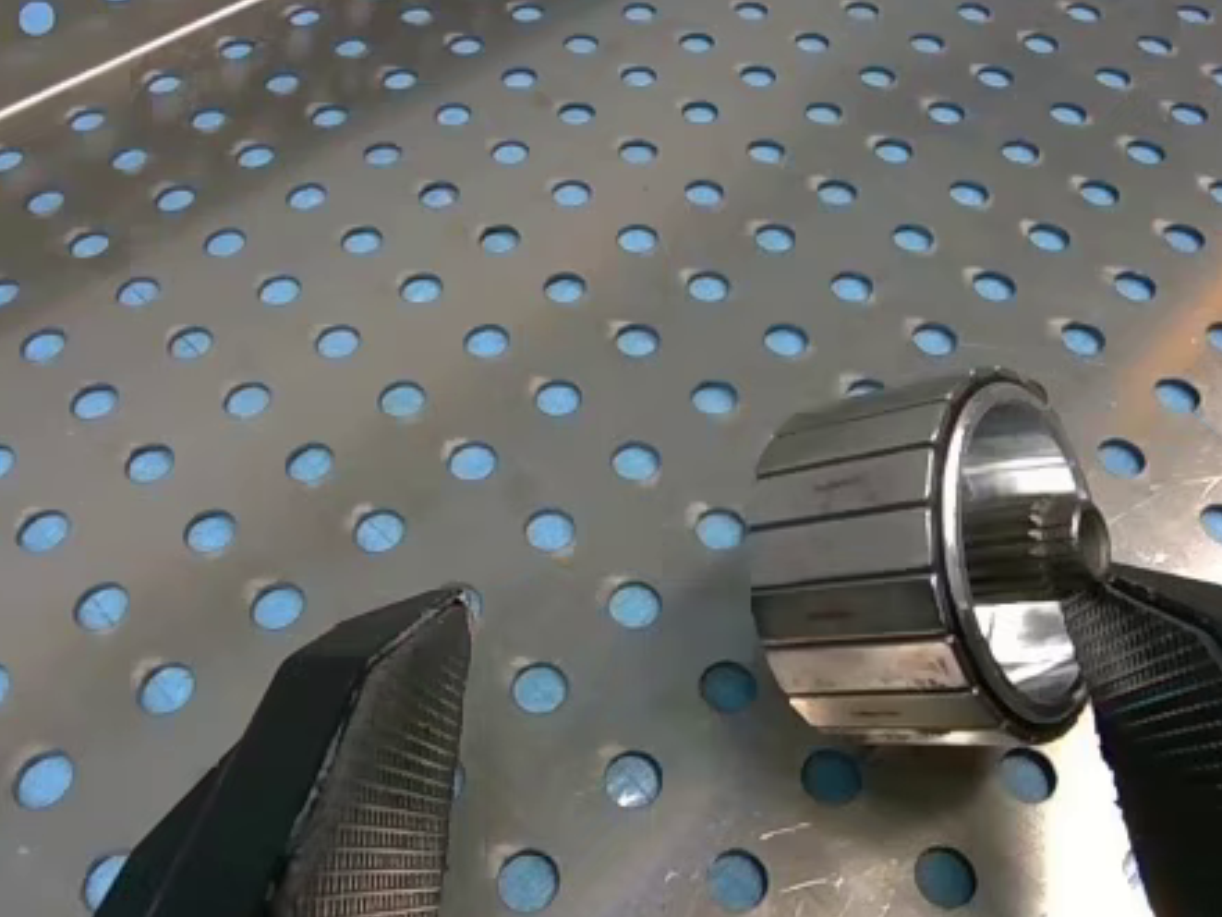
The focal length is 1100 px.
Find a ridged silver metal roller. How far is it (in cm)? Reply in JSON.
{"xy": [924, 513], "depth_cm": 9.4}
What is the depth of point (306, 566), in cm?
13.5
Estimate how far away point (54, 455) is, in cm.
14.6
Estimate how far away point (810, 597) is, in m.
0.103
